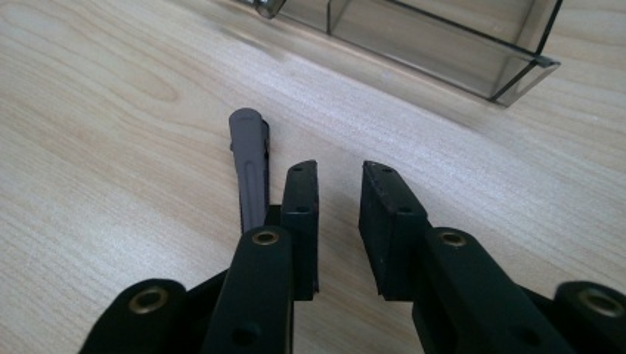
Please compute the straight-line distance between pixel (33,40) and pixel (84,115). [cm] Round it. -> 5 centimetres
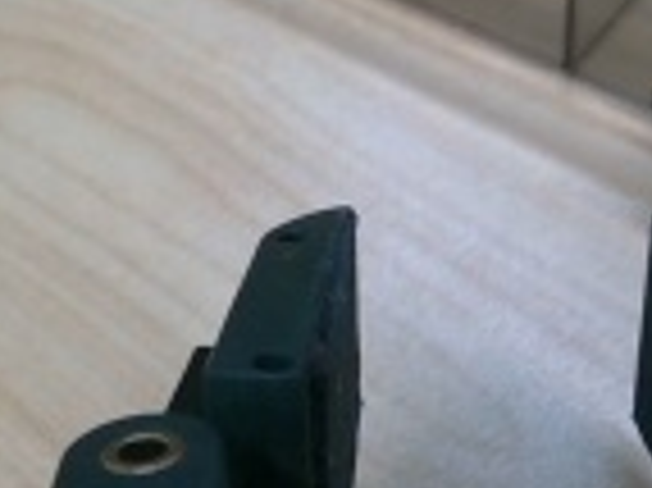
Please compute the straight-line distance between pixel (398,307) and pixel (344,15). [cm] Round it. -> 6 centimetres
